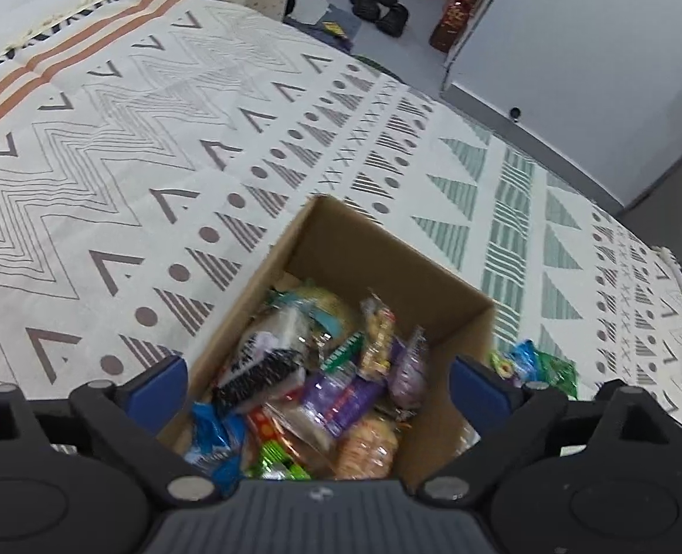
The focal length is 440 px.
- How far back from the lens is the bed at column 30, row 157?
- Approx. 32.5 cm
- Which one is less deep in the scene, the cardboard box at column 385, row 247 or the surface at column 189, row 103?
- The cardboard box at column 385, row 247
- For the surface at column 582, row 128 and the surface at column 662, row 295, which is farther from the camera?
- The surface at column 582, row 128
- The surface at column 324, row 367: less than 20 cm from camera? Reply YES or NO.
- NO
- Depth estimate for the surface at column 381, row 418, please.
- Approx. 30.2 cm
- Say whether the surface at column 435, row 94 sits closer to the lens than the surface at column 124, row 276 does. Reply YES or NO.
- NO
- Please determine how far apart the bed at column 30, row 157 and the cardboard box at column 385, row 247 are.
- Approx. 33.7 cm
